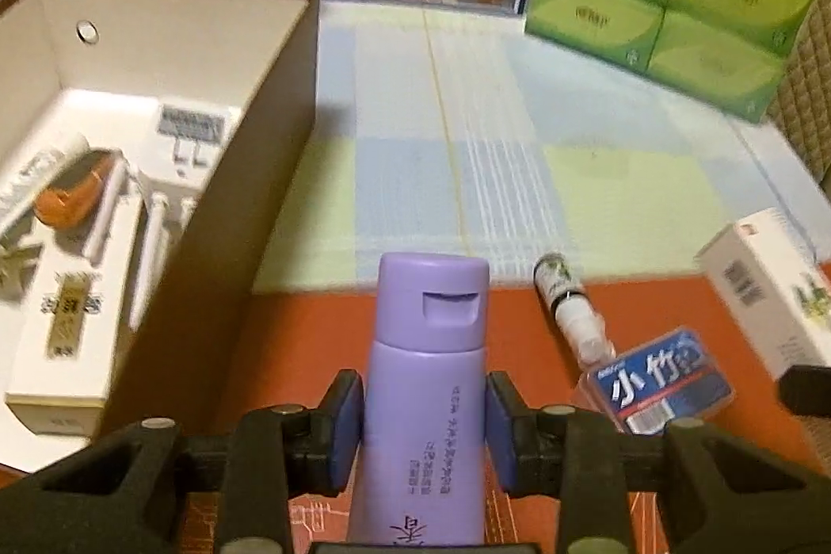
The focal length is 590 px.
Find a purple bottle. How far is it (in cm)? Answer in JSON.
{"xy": [423, 372], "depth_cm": 13.5}
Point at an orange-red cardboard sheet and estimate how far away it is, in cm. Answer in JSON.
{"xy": [299, 340], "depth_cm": 32.5}
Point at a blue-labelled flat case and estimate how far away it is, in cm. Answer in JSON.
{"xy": [659, 376], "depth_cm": 29.7}
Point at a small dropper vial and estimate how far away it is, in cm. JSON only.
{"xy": [560, 292], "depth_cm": 33.2}
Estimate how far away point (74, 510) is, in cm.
6.1
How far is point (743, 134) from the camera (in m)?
0.52
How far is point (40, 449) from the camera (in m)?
0.25
